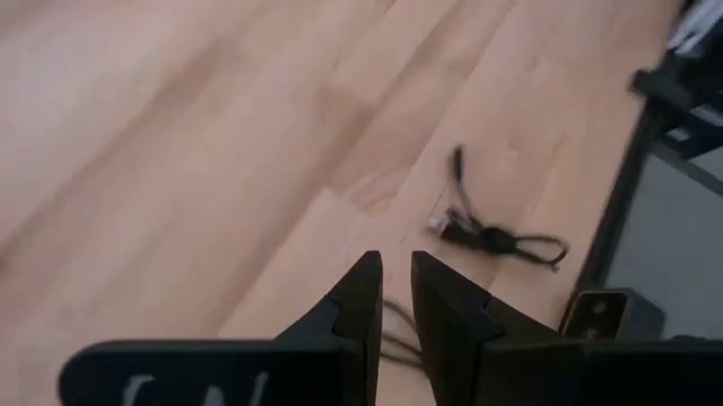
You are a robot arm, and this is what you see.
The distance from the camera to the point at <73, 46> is 0.268 m.
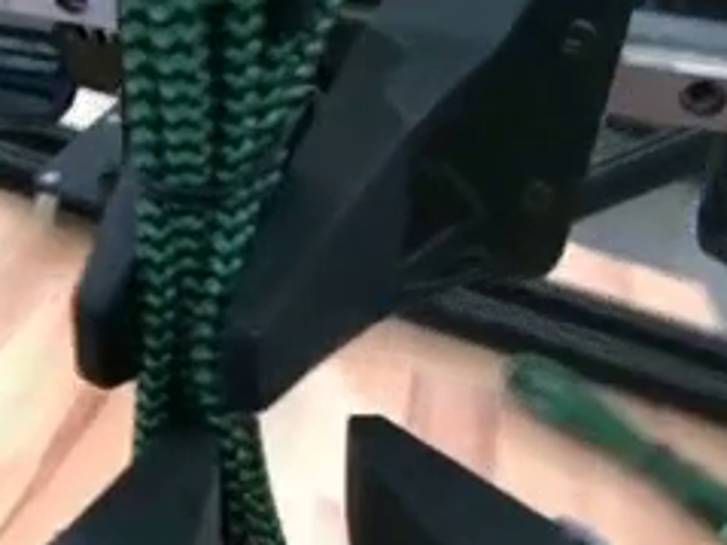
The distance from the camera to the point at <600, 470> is 0.497 m.
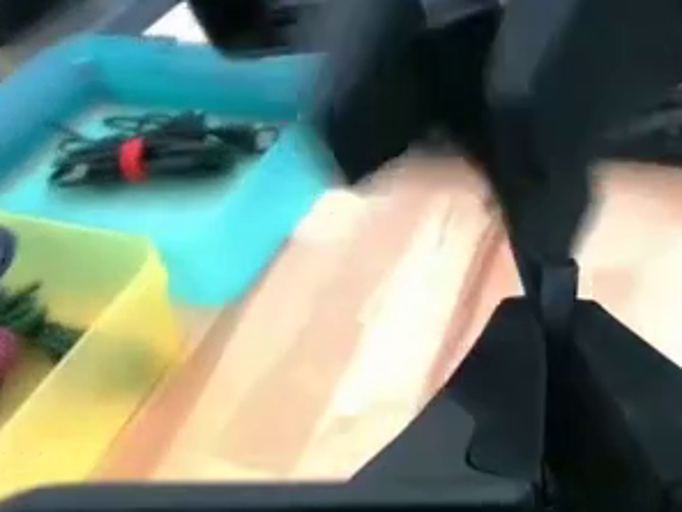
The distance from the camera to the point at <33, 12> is 3.044 m.
